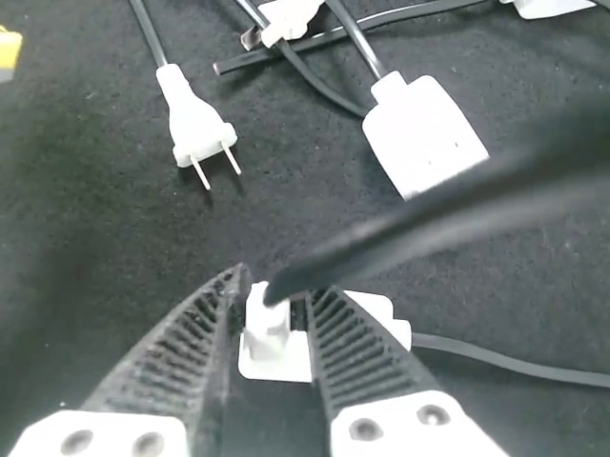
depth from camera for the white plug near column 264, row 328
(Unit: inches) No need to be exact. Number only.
5

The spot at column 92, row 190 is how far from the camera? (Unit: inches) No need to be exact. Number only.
6

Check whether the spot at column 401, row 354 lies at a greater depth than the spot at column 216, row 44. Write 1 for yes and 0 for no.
0

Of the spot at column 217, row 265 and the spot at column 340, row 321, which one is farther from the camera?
spot at column 217, row 265

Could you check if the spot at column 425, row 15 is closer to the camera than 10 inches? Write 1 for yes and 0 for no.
1

